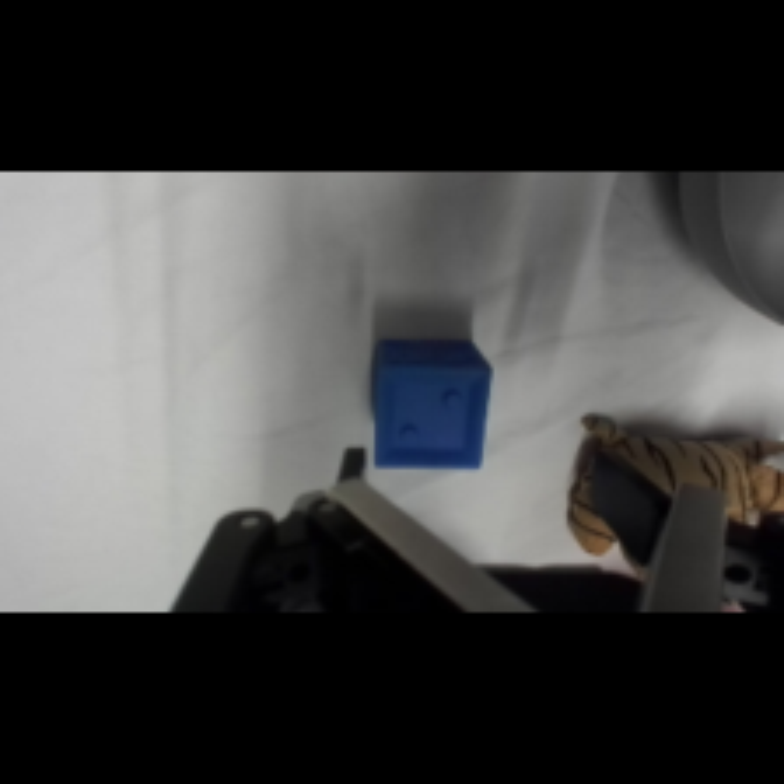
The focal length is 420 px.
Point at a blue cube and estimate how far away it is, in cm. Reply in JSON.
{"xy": [432, 397], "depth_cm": 20.7}
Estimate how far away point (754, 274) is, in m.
0.221
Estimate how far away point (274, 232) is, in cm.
22.2
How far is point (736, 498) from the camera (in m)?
0.223
